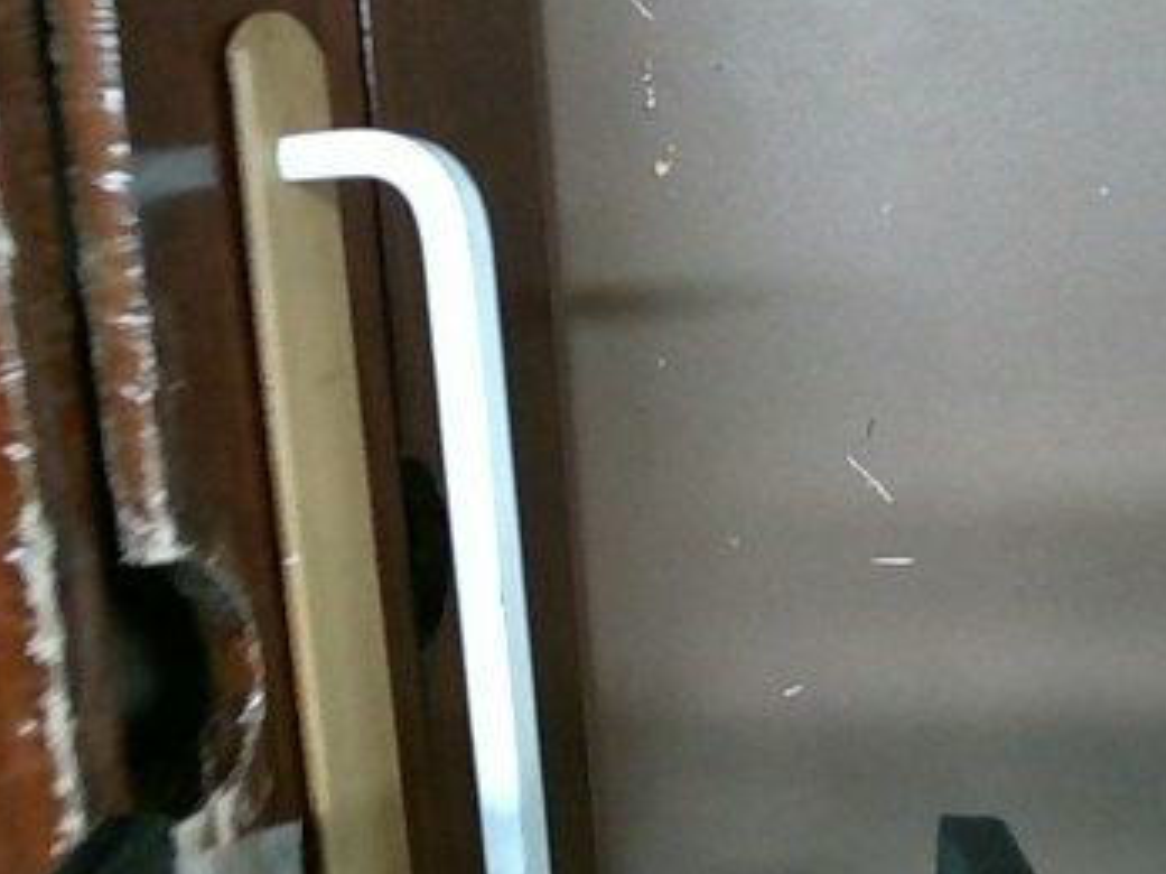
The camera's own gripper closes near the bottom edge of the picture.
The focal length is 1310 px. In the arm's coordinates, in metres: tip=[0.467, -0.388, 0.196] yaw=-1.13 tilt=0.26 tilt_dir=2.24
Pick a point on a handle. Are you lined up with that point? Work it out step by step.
Handle: pixel (488, 647)
Where the gripper would land: (784, 478)
Error right in the image ≈ -0.025 m
Error up in the image ≈ 0.010 m (measured in the arm's xy plane; from this camera angle, the point appears below the landing spot)
Image right, in the arm's axes = (cos(yaw), sin(yaw)) = (cos(-1.13), sin(-1.13)) = (0.427, -0.904)
Image up, in the arm's axes = (-sin(yaw), cos(yaw)) = (0.904, 0.427)
Move = error right × image right + error up × image up = -0.025 × (0.427, -0.904) + 0.010 × (0.904, 0.427) = (-0.002, 0.027) m
New position = tip + move = (0.467, -0.388) + (-0.002, 0.027) = (0.465, -0.361) m
Distance to move = √((-0.002)² + 0.027²) = 0.027 m
Lined up (within 0.02 m)? 0.027 ≥ 0.02, so no
